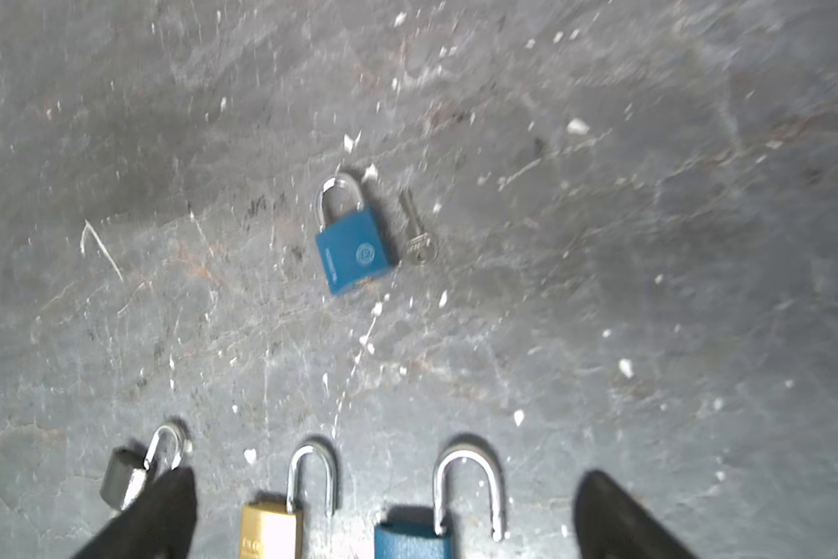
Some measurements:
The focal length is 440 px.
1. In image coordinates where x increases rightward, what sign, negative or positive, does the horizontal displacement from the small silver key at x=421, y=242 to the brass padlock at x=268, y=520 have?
negative
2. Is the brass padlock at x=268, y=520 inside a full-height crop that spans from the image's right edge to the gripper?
no
